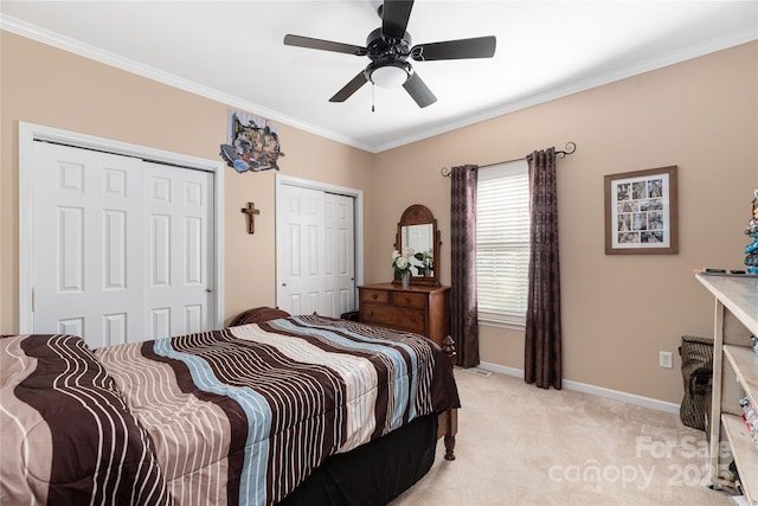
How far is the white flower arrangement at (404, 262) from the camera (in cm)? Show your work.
Edge pixels: (410, 247), (410, 274)
Physical size ≈ 32.2 cm
Apparent size = 274 - 247 = 27 px
Focal length ≈ 340 px
Distance from the camera = focal length × physical size / apparent size = 340 × 32.2 / 27 = 405.5 cm
